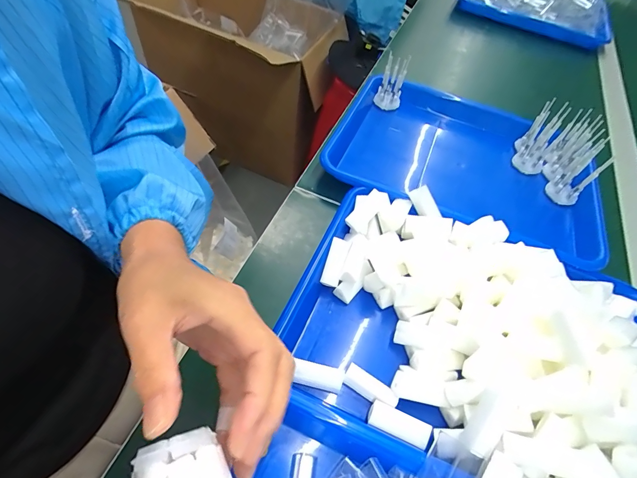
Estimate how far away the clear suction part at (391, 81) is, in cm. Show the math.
Endpoints: (399, 57), (385, 111)
Real span: about 8.1 cm
Span in pixels = sqrt((399 - 385)^2 + (111 - 57)^2) = 56 px
Focal length: about 360 px
Depth = focal length * real span / span in pixels = 360 * 8.1 / 56 = 52.1 cm
